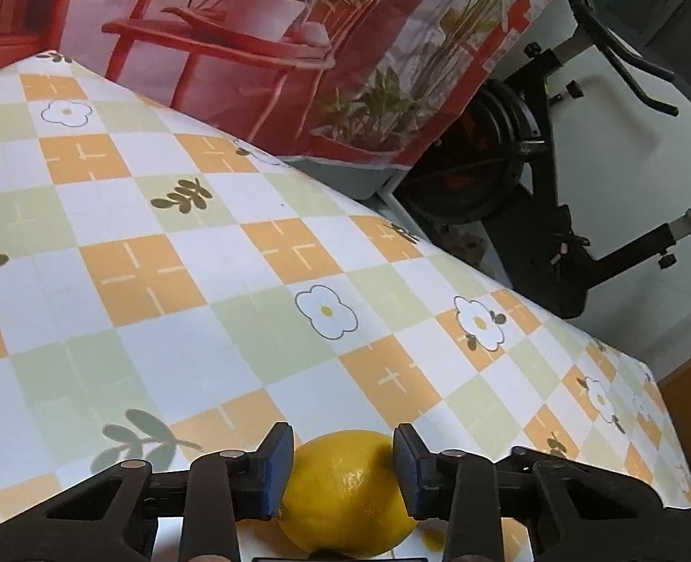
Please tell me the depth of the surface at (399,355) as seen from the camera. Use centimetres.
~28.5 centimetres
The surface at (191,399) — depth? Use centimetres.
~19.1 centimetres
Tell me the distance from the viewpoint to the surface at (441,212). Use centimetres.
~137.6 centimetres
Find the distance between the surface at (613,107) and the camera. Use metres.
~1.190 metres
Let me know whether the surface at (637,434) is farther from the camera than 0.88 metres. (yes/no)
No
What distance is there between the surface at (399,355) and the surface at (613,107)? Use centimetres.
~137.8 centimetres
